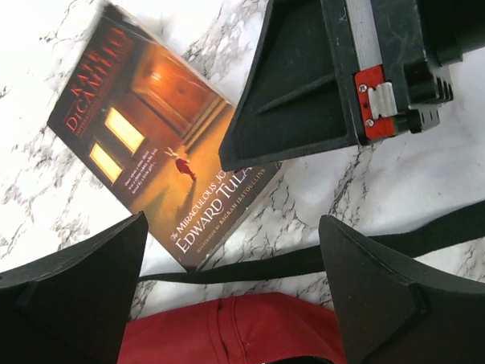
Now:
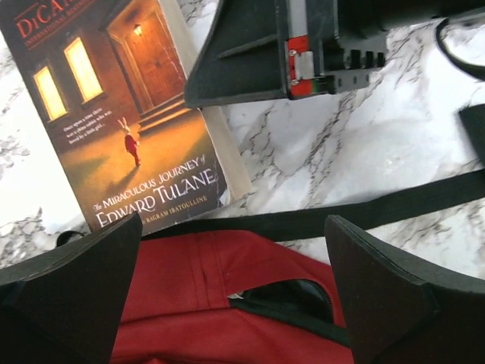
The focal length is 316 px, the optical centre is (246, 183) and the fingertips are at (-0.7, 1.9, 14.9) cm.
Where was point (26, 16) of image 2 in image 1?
[71, 114]
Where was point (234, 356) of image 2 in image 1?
out of view
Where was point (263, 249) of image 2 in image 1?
[281, 317]
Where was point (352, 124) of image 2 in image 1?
[375, 164]
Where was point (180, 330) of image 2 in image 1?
out of view
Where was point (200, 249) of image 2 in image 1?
[219, 319]
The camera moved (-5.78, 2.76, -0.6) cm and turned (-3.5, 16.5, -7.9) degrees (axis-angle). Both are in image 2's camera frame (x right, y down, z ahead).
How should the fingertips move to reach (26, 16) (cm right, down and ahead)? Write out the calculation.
Match in image 1: (71, 114)
Lens distortion: small
With the camera's turn undone = (71, 114) rotated by (3.5, -16.5, 7.9) degrees = (-64, 37)
Parallax in x = -64 - 26 = -90 px
Pixels from centre = -64 - 246 = -310 px
Depth = (focal length * move right - pixels from centre * move ahead) / parallax = (316 * (-5.78) - (-310) * (-0.6)) / (-90) = (-1826.48 - 186) / (-90) = -2012.48 / (-90) = 22.4 cm
Right of the camera ≈ -15.8 cm
Down from the camera ≈ -12.0 cm
Offset = (right, down, depth) - fingertips = (-15.8, -12.0, 22.4) - (-0.7, 1.9, 14.9) = (-15.1, -13.9, 7.5) cm
Would closing now pinch that exact spot? no
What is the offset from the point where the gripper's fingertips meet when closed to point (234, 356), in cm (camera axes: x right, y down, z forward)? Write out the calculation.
Match in image 1: out of view, so can't triangulate
Depth by eye ≈ 19.5 cm
Right of the camera = (x - centre x) * depth / focal length = (234 - 246) * 19.5 / 316 = -0.7 cm
Down from the camera = (y - centre y) * depth / focal length = (356 - 183) * 19.5 / 316 = 10.7 cm
Offset = (right, down, depth) - fingertips = (-0.7, 10.7, 19.5) - (-0.7, 1.9, 14.9) = (0.0, 8.8, 4.6) cm
Would closing now pinch that exact spot? no
